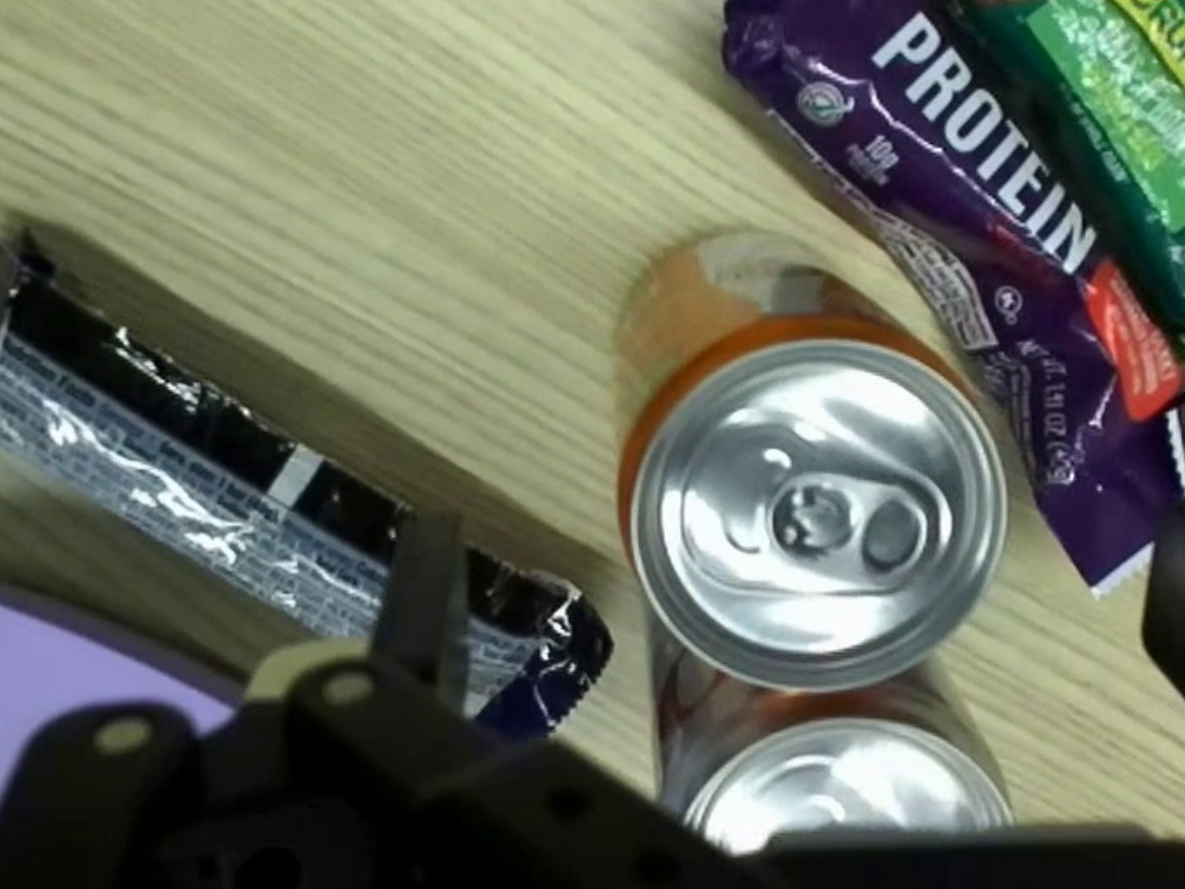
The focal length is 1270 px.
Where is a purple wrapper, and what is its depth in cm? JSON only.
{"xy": [848, 58], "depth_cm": 23.8}
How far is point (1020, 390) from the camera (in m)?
0.27
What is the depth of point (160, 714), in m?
0.11
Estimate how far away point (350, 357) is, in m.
0.28
